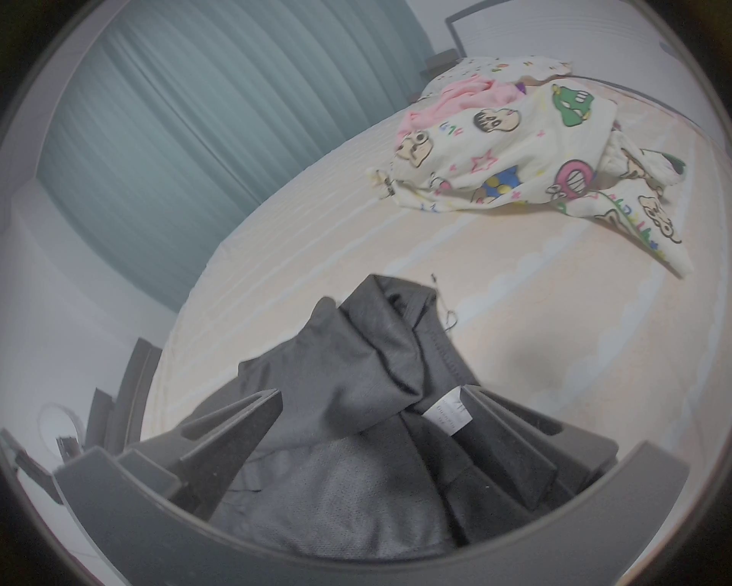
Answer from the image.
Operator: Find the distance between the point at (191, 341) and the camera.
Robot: About 39.1 cm
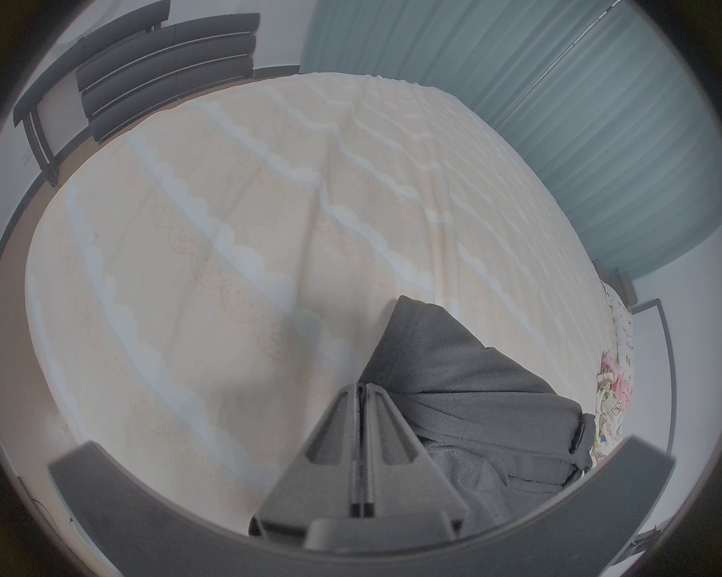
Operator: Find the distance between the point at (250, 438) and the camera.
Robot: About 7.1 cm
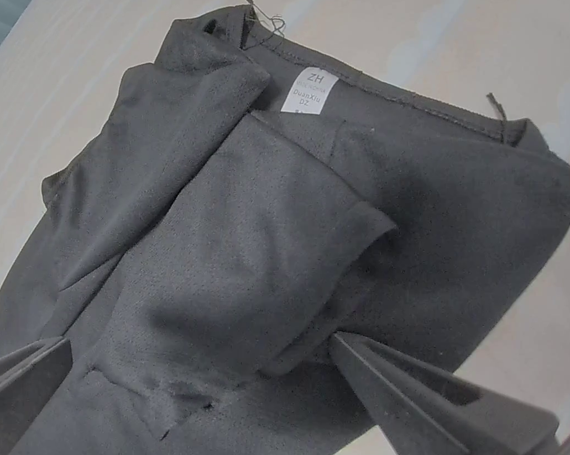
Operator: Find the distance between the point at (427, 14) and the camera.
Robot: About 12.7 cm
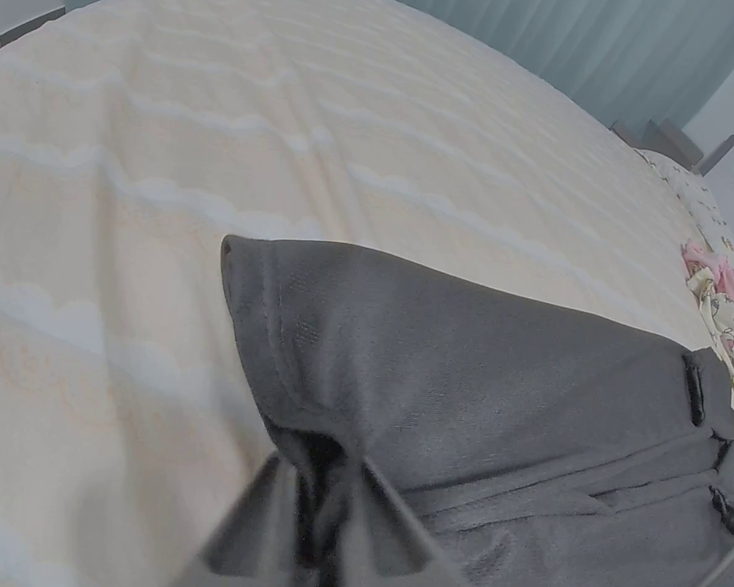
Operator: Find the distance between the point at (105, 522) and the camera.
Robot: About 5.8 cm
